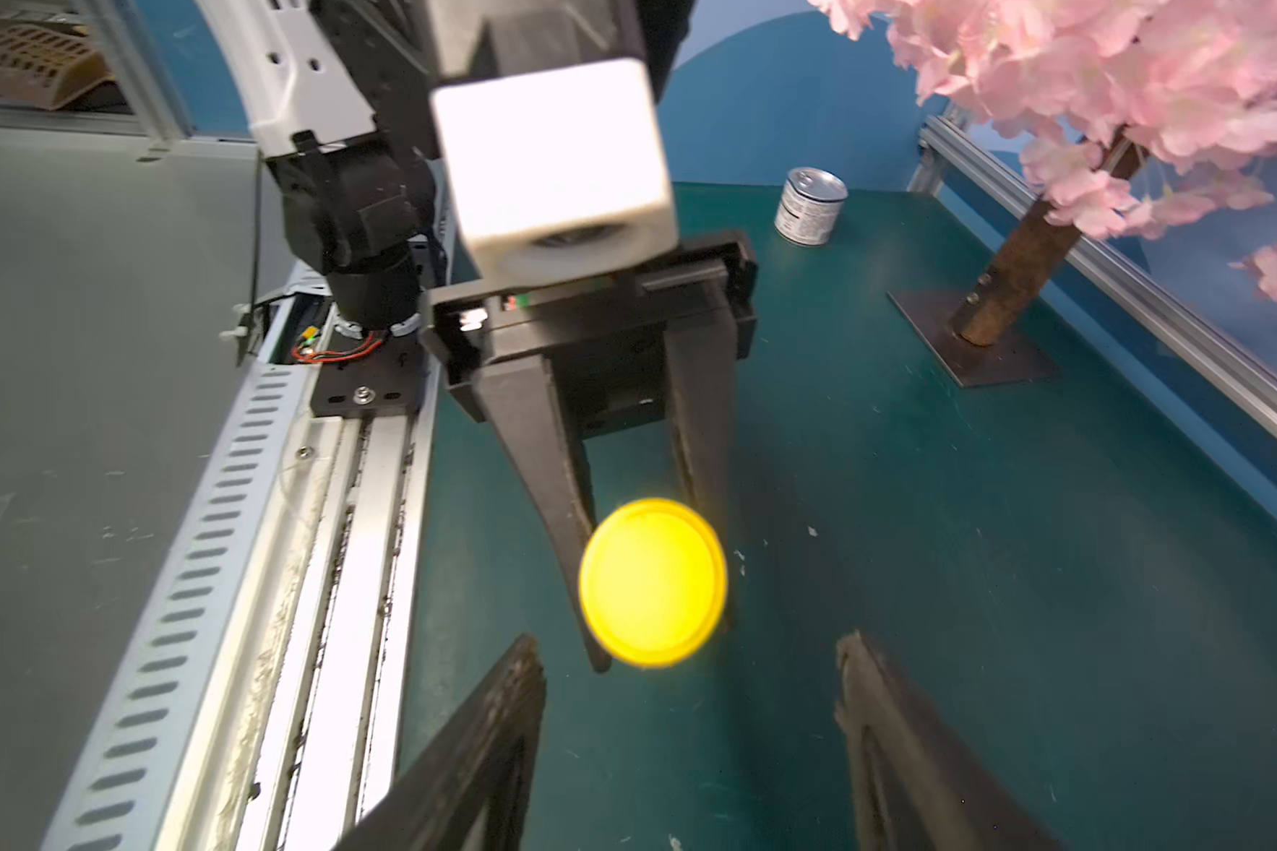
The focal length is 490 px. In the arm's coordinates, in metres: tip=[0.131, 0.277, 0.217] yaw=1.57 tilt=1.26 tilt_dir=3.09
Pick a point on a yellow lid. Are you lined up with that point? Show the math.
Yellow lid: at (655, 557)
Where the gripper would land if lowered straight down: (610, 820)
Gap right in the picture ≈ -0.008 m, after correcting for the viewing angle (in raw pixels, the point is right of the landing spot)
Gap up in the picture ≈ 0.020 m
Picture right, in the arm's axes = (cos(yaw), sin(yaw)) = (cos(1.57), sin(1.57)) = (0.001, 1.000)
Picture up, in the arm's axes = (-sin(yaw), cos(yaw)) = (-1.000, 0.001)
Move = gap right × picture right + gap up × picture up = -0.008 × (0.001, 1.000) + 0.020 × (-1.000, 0.001) = (-0.020, -0.008) m
Target = tip + move = (0.131, 0.277) + (-0.020, -0.008) = (0.111, 0.269) m
Distance to move = √((-0.020)² + (-0.008)²) = 0.022 m
Lined up (within 0.02 m)? 0.022 ≥ 0.02, so no
